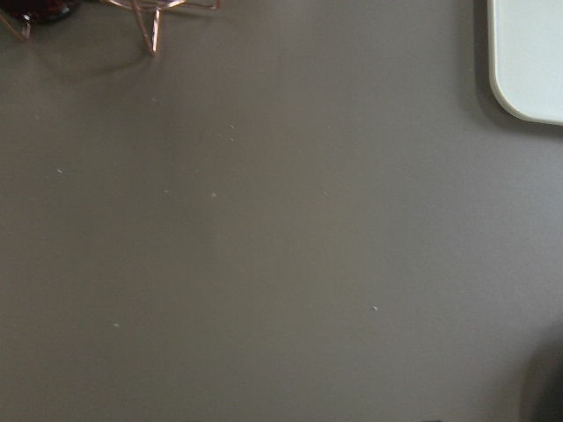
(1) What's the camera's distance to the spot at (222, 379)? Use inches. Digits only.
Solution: 11.1
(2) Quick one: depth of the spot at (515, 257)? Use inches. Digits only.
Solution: 12.6
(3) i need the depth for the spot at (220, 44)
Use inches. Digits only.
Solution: 12.5
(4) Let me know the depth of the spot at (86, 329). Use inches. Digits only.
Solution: 10.8
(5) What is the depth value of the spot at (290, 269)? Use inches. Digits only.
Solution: 11.8
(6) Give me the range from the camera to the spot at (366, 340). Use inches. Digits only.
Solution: 11.8
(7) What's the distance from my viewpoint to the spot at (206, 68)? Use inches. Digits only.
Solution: 12.4
